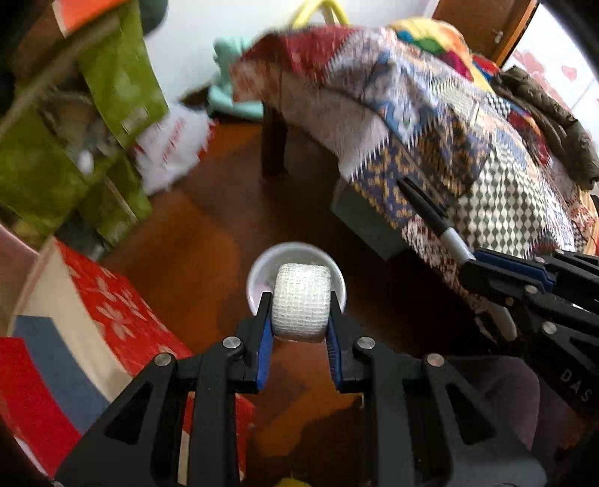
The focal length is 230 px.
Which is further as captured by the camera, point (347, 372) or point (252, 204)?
point (252, 204)

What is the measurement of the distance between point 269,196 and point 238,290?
308 mm

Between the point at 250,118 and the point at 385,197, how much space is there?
2.308 ft

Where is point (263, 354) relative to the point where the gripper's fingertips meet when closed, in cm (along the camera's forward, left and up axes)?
(-5.2, 1.4, -0.8)

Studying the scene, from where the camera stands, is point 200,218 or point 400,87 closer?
point 400,87

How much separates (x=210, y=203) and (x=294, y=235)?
28.2cm

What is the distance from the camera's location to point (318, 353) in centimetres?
55.9

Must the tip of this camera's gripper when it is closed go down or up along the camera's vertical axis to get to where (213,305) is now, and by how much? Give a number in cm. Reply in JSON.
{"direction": "down", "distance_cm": 13.6}

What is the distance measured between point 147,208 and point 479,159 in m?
0.853

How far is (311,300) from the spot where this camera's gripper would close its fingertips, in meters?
0.039

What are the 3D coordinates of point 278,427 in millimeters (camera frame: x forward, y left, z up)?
(466, 59, -503)

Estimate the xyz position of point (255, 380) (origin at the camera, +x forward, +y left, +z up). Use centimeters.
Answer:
(6.4, 1.5, -4.6)

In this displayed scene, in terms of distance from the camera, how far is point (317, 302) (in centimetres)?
9.4

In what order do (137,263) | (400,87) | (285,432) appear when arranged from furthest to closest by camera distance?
(137,263), (285,432), (400,87)

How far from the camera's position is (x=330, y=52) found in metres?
0.284

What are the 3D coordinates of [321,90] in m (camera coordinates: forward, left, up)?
(0.328, -0.036, 0.256)

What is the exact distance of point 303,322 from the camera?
0.303ft

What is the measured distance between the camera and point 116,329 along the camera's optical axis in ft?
0.868

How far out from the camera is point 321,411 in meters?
0.498

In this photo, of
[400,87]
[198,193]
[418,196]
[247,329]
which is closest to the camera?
[247,329]

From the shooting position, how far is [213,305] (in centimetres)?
56.9

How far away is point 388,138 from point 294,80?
200mm

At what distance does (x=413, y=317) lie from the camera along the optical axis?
0.625 metres

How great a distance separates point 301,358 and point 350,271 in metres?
0.284

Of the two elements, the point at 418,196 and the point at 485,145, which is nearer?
the point at 418,196

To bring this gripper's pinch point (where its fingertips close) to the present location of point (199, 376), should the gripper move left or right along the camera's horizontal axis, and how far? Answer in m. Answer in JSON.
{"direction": "left", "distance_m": 0.031}

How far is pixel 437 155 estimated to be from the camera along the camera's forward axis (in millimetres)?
297
